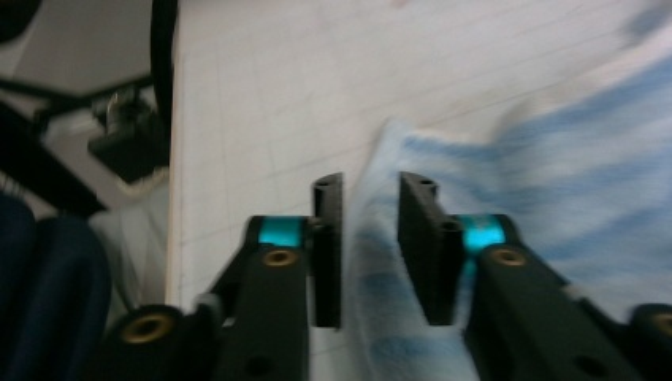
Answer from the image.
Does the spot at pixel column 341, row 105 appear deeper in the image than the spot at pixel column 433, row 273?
Yes
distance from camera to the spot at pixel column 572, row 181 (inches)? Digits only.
5.3
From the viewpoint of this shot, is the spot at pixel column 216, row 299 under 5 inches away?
Yes
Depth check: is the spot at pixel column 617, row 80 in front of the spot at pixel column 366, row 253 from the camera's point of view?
No
